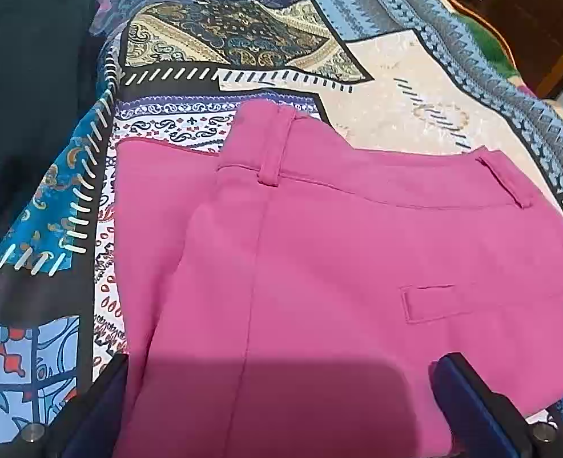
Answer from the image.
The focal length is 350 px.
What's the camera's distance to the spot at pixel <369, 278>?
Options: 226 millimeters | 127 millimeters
127 millimeters
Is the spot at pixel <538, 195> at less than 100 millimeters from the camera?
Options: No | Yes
No
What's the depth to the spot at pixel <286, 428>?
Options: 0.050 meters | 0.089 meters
0.089 meters
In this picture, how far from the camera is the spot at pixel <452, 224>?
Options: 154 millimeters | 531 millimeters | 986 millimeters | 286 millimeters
154 millimeters
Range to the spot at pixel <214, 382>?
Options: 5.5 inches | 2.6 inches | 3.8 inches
3.8 inches
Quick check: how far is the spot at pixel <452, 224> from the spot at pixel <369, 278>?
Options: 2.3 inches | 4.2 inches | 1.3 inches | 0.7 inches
2.3 inches
